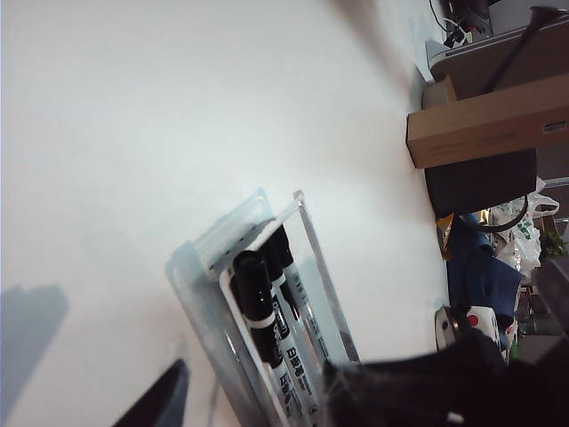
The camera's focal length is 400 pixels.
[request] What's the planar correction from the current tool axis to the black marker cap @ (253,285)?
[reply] Left 0.4 in, down 1.6 in.
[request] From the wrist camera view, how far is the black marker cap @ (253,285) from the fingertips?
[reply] Approx. 3.6 in.
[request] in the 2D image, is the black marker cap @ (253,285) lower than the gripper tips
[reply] No.
